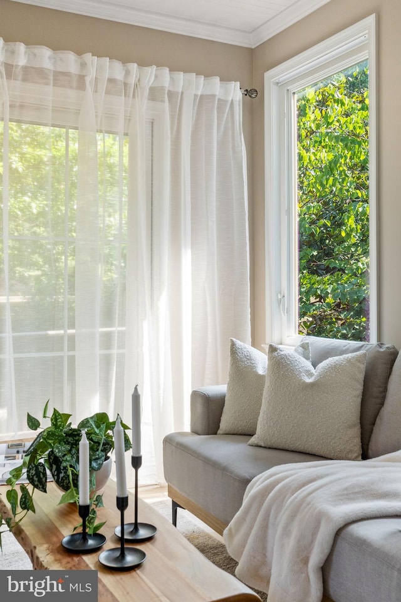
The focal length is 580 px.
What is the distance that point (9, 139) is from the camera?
3166 millimetres

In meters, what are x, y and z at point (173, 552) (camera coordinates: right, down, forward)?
(-0.07, 0.63, 1.46)

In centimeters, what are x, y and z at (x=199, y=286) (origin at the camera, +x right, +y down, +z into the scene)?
(-1, -9, 368)

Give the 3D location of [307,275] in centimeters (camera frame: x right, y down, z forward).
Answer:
(66, -16, 360)

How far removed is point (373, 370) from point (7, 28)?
263cm

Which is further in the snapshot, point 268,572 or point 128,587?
point 268,572

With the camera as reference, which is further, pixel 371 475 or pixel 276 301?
pixel 276 301

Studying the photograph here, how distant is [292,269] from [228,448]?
5.13 ft

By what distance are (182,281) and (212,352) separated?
0.48 metres

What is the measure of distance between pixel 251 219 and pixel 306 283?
649 mm

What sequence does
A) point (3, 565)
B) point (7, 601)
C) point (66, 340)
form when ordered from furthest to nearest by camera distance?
point (66, 340) → point (3, 565) → point (7, 601)

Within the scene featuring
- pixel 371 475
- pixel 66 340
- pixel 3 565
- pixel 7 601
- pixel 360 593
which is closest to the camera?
pixel 7 601

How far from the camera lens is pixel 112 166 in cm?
340

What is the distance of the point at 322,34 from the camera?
3.33m

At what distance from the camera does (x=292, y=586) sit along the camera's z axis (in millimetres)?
1729

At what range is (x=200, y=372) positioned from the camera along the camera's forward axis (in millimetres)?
3678

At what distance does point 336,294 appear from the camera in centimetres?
334

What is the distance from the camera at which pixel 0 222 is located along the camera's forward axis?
3.14 metres

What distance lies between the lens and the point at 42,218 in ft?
10.6

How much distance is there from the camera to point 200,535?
274 cm

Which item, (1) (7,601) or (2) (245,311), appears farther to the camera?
(2) (245,311)

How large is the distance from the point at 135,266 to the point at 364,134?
58.0 inches

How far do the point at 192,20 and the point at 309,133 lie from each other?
103 cm
